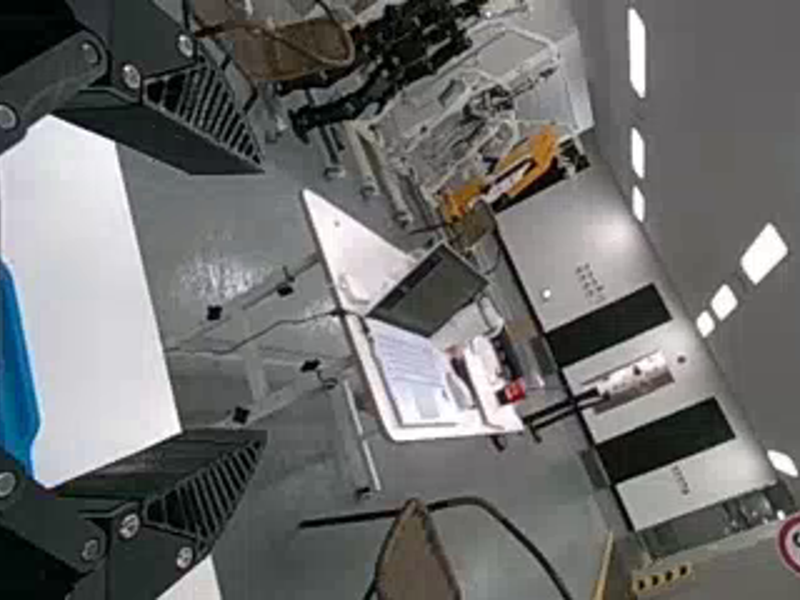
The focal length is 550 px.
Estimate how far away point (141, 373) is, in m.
0.484
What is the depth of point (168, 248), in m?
1.887
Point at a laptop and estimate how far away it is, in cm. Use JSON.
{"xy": [431, 288], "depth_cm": 125.2}
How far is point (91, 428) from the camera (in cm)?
41.5
